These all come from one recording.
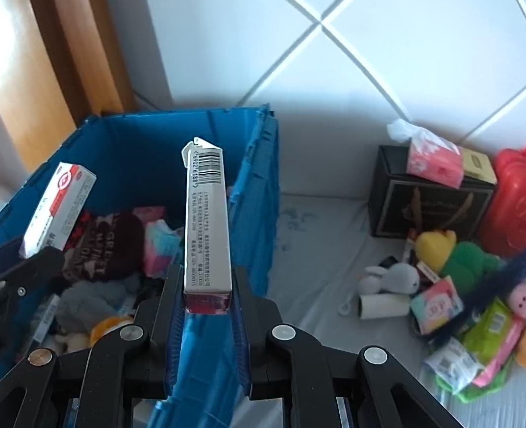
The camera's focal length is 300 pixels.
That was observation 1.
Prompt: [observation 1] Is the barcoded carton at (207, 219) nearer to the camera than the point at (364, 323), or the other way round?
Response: The barcoded carton at (207, 219).

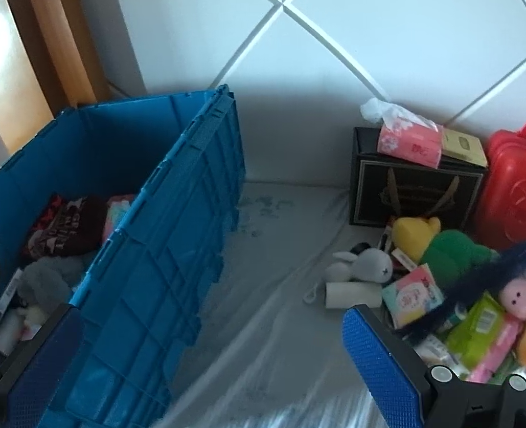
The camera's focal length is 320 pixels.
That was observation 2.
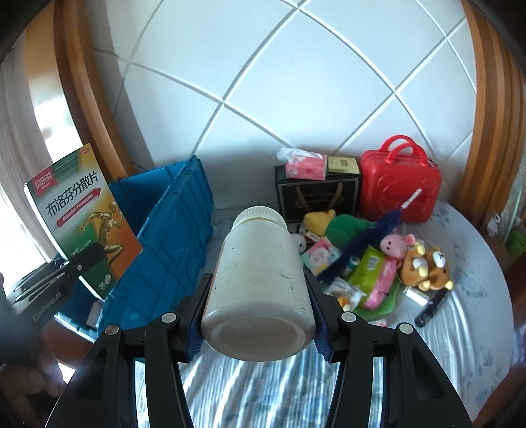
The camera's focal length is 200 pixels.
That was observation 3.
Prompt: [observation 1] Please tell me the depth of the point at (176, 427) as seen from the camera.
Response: Approximately 18.2 centimetres.

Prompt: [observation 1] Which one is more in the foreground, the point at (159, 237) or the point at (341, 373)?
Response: The point at (341, 373).

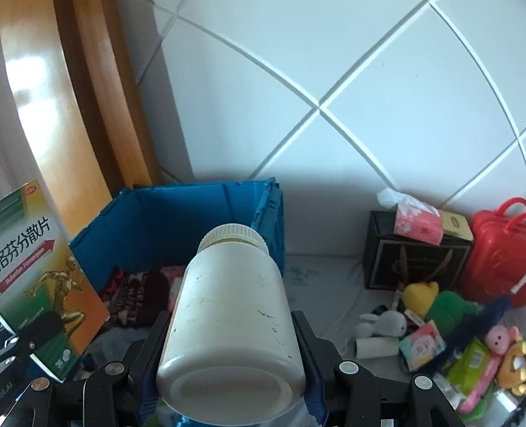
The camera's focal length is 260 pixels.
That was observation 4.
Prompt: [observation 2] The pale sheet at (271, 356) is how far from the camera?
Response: Approximately 47.5 centimetres.

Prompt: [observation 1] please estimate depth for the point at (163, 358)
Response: Approximately 7.0 centimetres.

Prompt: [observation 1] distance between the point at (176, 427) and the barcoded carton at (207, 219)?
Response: Approximately 17.7 centimetres.

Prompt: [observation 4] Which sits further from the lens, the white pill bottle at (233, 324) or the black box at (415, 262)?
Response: The black box.

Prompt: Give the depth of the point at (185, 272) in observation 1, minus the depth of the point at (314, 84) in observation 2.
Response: -51.3 centimetres.

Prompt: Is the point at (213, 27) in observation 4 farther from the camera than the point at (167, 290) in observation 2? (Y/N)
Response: Y.

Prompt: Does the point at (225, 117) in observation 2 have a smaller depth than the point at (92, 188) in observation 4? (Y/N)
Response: Y.

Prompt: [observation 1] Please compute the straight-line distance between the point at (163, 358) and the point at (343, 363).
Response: Approximately 4.9 centimetres.

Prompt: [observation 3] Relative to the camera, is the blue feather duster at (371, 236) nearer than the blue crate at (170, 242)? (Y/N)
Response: N.

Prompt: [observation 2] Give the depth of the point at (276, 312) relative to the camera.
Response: Approximately 53.3 centimetres.

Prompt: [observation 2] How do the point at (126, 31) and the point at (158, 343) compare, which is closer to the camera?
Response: The point at (158, 343).

